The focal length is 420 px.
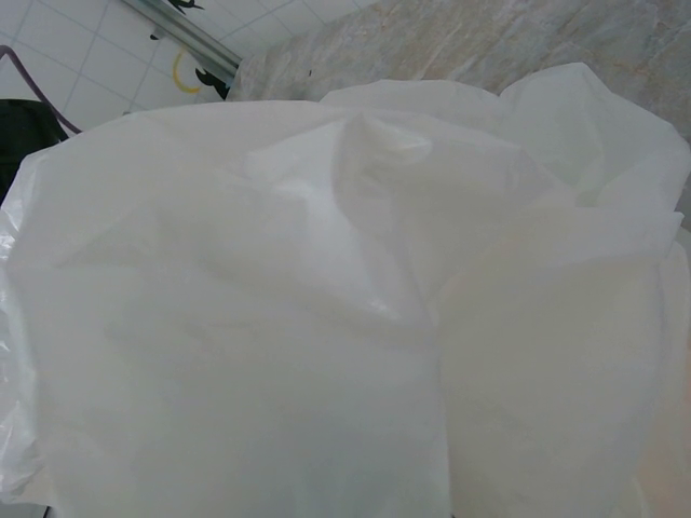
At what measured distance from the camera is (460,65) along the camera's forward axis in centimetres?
36.3

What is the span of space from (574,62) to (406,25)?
209mm

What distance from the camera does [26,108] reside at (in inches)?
16.29

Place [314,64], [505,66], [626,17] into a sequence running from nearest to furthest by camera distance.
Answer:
[626,17] → [505,66] → [314,64]

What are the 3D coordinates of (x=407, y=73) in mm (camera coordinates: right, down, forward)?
(56, -181, 409)

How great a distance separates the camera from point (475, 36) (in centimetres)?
36.2

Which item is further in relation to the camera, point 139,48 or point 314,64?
point 139,48

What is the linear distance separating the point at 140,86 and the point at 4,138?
35.7cm

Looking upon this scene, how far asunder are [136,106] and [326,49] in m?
0.369

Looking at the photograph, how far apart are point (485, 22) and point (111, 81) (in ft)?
1.964

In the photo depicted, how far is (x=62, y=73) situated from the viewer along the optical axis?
631 mm

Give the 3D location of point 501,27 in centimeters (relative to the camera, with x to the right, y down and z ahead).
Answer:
(12.5, -19.1, 34.4)

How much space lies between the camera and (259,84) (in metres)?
0.655

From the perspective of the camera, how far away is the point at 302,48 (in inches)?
23.25

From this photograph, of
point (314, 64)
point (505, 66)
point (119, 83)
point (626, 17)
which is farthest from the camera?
point (119, 83)

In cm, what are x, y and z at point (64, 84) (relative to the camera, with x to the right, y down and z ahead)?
(-43.4, -26.6, 63.5)

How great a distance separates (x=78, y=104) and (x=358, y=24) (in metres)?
0.460

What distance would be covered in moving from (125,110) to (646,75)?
2.364 ft

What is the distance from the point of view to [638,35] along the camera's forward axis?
0.863 ft

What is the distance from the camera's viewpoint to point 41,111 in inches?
16.73

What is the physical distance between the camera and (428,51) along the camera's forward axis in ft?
1.312

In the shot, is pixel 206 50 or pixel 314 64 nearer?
pixel 314 64
